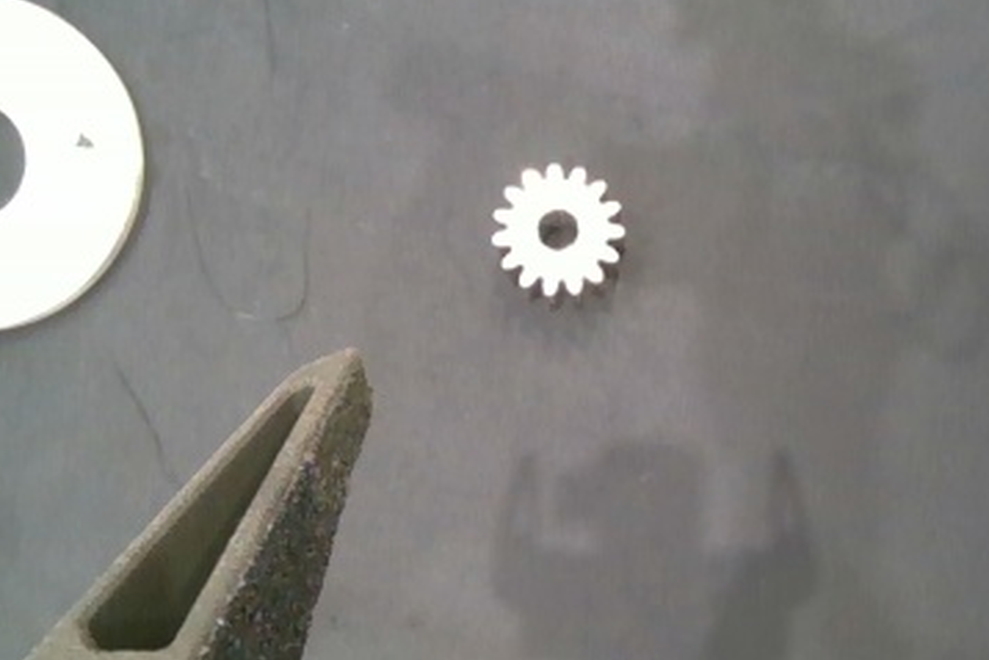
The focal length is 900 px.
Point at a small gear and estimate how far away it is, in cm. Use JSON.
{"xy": [559, 236], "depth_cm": 35.9}
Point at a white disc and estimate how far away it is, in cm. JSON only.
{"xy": [23, 67], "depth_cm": 36.2}
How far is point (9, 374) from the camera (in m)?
0.371
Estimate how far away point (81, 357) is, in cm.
37.1
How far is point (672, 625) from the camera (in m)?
0.371
